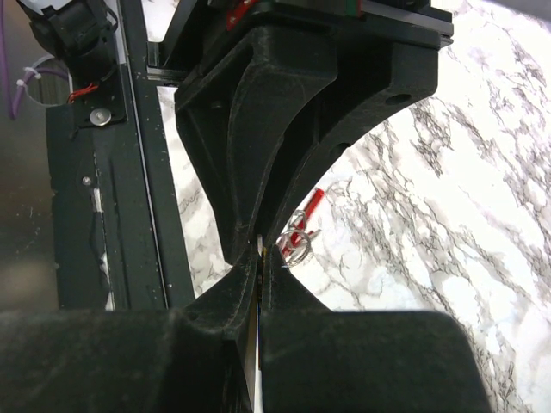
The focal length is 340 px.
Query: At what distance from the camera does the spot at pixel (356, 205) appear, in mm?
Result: About 476 millimeters.
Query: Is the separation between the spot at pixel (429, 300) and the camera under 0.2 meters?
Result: No.
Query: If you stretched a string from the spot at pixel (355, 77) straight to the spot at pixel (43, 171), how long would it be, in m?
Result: About 0.50 meters.
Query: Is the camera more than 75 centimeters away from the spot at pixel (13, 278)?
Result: No.
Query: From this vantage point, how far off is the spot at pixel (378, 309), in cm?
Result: About 43 centimeters.
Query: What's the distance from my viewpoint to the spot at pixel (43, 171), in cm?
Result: About 47 centimeters.
